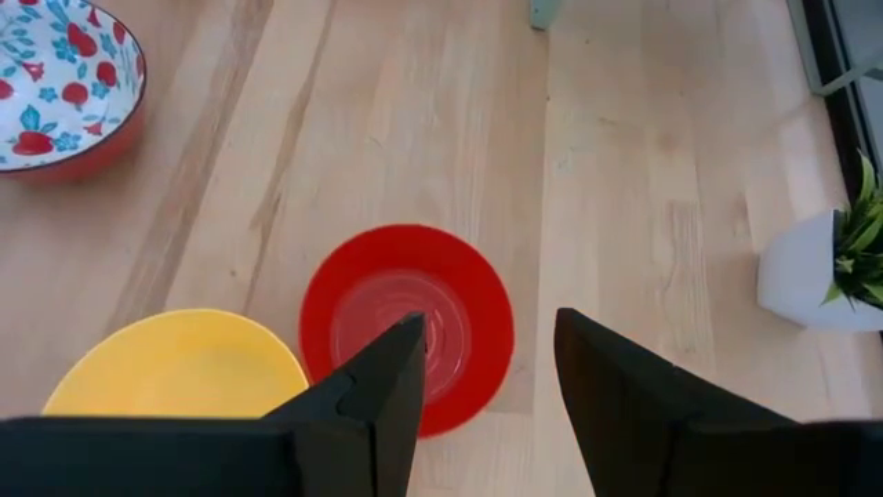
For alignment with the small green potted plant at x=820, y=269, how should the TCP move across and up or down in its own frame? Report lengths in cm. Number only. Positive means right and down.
[24.2, 6.0]
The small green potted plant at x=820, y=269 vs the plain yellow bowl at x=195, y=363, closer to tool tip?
plain yellow bowl
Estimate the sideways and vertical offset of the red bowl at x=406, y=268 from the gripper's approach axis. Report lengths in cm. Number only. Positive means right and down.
[-3.5, 5.6]
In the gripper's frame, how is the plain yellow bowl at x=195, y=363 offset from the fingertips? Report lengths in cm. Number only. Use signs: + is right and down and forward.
[-15.0, 9.0, 11.4]
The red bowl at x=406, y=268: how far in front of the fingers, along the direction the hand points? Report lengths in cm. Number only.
17.1
